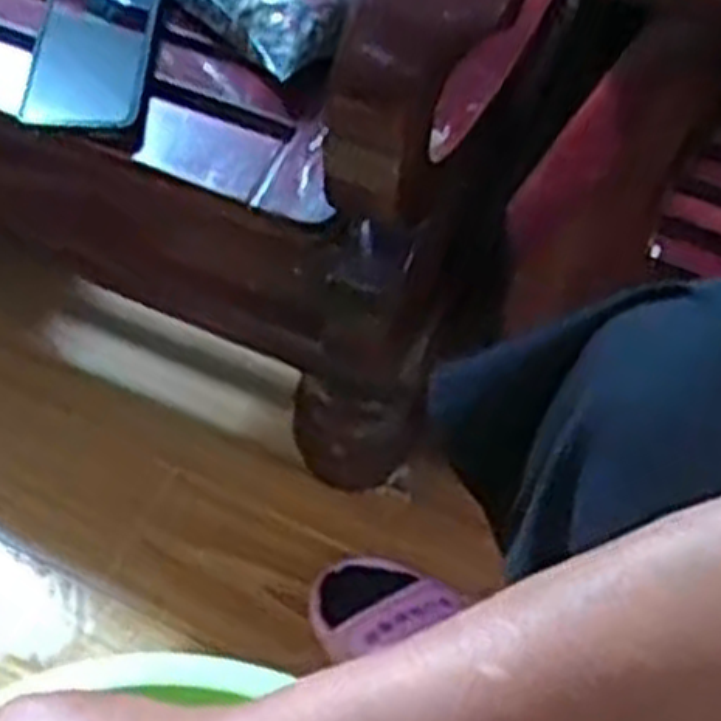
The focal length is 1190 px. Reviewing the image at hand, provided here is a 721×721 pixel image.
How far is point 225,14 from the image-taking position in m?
0.784

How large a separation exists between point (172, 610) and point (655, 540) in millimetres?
580

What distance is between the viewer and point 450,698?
366 mm

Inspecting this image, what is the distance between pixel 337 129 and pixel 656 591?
322 mm

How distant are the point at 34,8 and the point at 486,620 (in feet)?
1.984

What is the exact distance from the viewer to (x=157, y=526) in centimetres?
91.8

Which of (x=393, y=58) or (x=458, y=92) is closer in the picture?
(x=393, y=58)

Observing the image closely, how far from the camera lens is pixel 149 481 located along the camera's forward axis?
94.1 centimetres

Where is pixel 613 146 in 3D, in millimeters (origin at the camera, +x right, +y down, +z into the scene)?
(151, -128, 720)

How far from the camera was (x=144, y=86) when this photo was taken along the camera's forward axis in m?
0.763

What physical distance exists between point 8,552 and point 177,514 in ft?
0.430

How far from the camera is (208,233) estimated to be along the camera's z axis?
0.789 meters

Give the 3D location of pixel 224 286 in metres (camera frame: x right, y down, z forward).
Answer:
(-0.096, -0.053, 0.835)

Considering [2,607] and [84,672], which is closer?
[84,672]

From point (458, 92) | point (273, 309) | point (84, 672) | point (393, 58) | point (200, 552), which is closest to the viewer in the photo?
point (393, 58)

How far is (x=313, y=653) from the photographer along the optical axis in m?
0.899

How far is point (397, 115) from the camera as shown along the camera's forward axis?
60.9cm

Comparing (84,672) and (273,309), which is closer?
(84,672)

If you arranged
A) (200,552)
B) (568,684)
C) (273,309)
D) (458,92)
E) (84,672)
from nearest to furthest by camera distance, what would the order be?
(568,684) < (84,672) < (458,92) < (273,309) < (200,552)

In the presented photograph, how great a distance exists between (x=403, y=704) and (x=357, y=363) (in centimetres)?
46.7

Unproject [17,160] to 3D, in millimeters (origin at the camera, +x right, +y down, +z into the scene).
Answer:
(-242, -141, 820)

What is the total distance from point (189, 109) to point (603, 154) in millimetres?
266

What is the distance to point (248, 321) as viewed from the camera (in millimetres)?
853
